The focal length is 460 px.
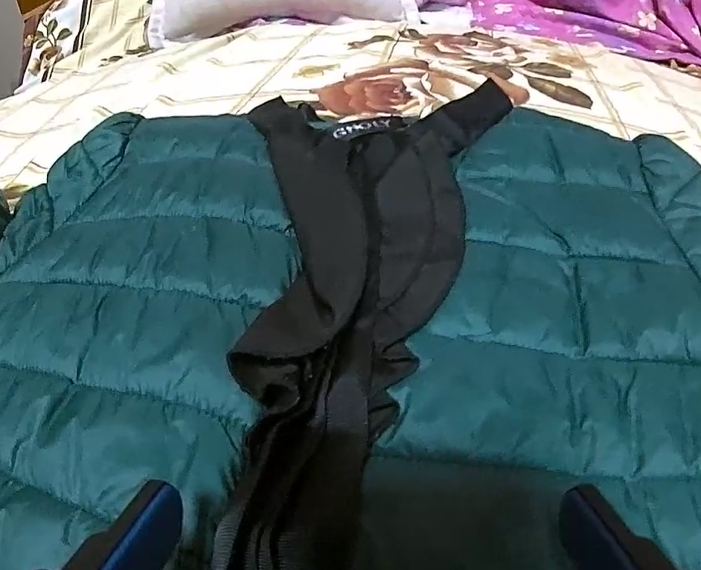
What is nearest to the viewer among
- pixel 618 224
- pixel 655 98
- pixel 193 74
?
pixel 618 224

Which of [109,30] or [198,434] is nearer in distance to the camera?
[198,434]

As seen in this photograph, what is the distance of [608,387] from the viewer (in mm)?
140

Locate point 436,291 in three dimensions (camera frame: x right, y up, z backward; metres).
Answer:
(0.033, -0.002, -0.171)

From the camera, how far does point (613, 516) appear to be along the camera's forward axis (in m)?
0.08

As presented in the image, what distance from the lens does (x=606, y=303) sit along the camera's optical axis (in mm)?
164

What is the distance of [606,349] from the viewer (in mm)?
151

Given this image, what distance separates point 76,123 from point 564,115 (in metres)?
0.48

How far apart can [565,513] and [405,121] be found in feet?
0.77

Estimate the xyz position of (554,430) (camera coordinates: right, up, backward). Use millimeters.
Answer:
(65, -45, -130)

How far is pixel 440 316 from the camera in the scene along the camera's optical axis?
0.544ft

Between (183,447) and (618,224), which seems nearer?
(183,447)

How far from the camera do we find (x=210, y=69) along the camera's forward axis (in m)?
0.44

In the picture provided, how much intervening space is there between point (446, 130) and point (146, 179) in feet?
0.57

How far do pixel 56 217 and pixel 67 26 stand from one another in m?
0.74

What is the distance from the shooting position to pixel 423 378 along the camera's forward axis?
147 millimetres

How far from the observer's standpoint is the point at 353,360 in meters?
0.15

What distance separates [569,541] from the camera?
8.9cm

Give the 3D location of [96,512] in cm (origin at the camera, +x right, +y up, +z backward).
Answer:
(-8.3, -6.9, -11.7)

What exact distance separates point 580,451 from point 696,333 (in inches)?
3.09

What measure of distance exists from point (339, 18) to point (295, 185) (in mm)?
533

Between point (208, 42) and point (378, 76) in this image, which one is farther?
point (208, 42)

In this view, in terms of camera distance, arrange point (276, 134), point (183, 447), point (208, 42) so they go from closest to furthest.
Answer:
point (183, 447)
point (276, 134)
point (208, 42)
